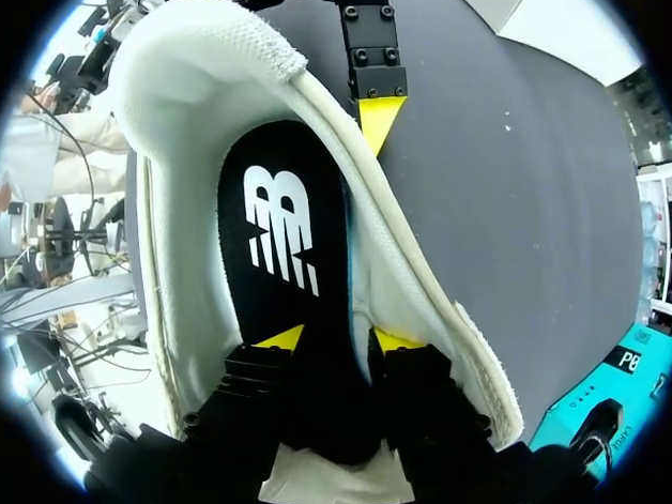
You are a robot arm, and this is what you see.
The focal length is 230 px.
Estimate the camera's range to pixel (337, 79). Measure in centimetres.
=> It's roughly 12.1 centimetres from the lens.
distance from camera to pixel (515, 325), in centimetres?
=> 12.2 centimetres or so.
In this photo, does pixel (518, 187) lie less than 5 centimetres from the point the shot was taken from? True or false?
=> False
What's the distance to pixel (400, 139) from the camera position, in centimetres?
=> It's about 12.1 centimetres away.
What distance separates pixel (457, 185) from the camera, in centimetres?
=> Roughly 12.0 centimetres.
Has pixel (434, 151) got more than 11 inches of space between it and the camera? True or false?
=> False
